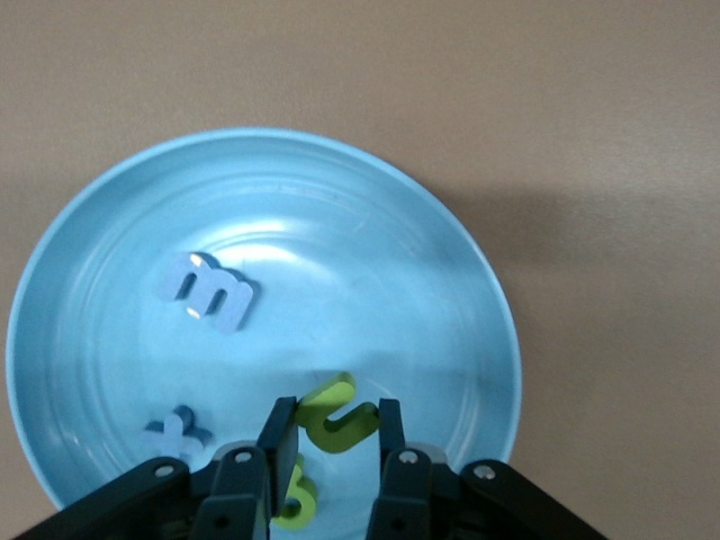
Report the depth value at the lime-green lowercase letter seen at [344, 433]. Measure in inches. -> I'd say 5.9 in.
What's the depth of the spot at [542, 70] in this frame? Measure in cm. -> Around 17.2 cm.
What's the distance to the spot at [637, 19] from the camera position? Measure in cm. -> 16.8 cm.
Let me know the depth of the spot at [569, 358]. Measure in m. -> 0.191 m.
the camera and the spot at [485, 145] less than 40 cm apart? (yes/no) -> Yes
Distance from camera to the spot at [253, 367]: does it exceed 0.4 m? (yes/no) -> No
